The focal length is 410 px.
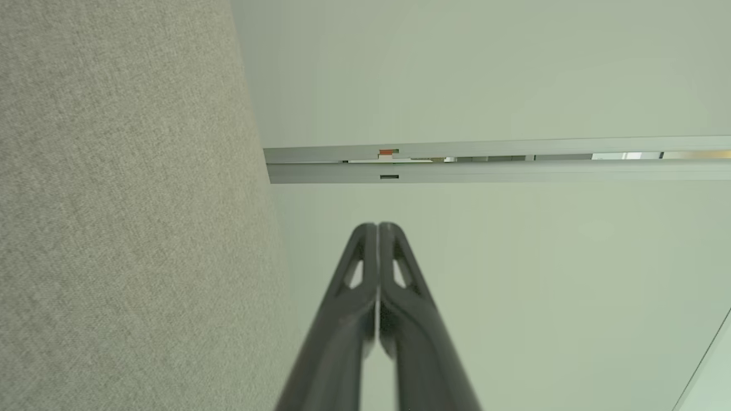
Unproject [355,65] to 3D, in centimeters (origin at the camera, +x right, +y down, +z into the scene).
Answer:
(-1.5, -22.1, 64.0)

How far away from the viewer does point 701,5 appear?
58.1 centimetres

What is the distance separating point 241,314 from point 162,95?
193 millimetres

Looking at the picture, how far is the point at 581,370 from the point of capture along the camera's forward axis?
932mm

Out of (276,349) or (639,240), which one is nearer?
(276,349)

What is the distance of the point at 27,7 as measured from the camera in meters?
0.159

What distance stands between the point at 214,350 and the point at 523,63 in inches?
23.00

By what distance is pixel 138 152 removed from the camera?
0.733ft

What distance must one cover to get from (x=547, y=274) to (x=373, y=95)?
1.634 ft

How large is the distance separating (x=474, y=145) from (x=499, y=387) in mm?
633

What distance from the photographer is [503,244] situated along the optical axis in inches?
30.81

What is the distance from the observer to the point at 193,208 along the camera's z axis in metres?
0.278

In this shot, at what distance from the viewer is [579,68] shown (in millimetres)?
628

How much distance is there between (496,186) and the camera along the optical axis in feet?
2.351

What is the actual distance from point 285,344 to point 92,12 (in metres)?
0.375

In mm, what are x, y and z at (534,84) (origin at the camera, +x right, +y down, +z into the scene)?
(266, -190, 634)

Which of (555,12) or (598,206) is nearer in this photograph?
(555,12)

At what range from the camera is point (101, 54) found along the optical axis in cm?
19.8

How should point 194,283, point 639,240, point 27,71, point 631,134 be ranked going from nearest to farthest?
point 27,71
point 194,283
point 631,134
point 639,240

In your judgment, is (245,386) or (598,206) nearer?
(245,386)

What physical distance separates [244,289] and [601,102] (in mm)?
621

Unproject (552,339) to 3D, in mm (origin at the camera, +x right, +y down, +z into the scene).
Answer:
(419, 300, 891)

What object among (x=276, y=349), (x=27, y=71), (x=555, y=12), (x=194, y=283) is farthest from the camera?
(x=555, y=12)
